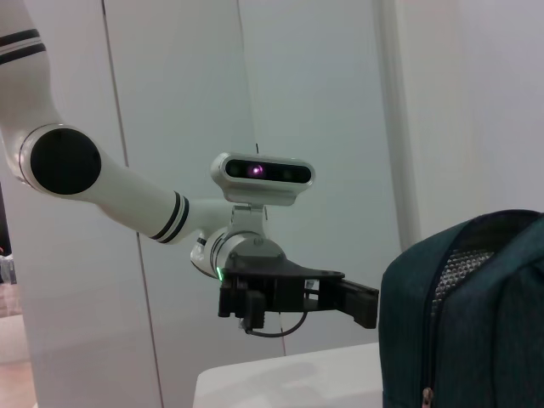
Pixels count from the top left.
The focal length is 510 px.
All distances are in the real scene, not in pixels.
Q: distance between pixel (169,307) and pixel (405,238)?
0.74 metres
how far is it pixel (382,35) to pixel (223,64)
0.46 metres
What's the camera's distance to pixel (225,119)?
1.52 metres
